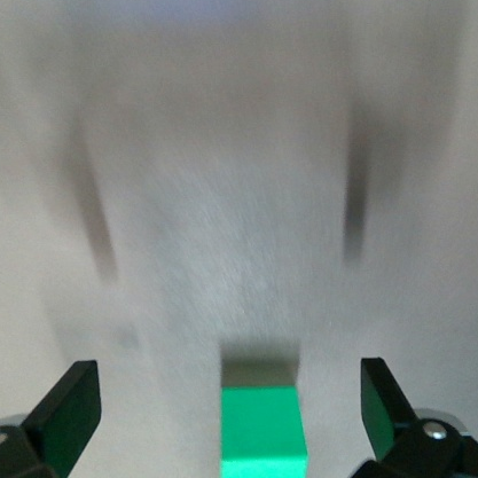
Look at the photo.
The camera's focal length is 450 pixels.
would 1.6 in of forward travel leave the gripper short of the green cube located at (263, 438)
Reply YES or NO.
NO

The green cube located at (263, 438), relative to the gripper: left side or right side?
Right

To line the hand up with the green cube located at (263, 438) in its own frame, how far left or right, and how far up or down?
0.5 in to the right; 1.6 in down

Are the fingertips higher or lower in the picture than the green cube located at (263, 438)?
Higher

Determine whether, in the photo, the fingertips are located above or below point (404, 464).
Above

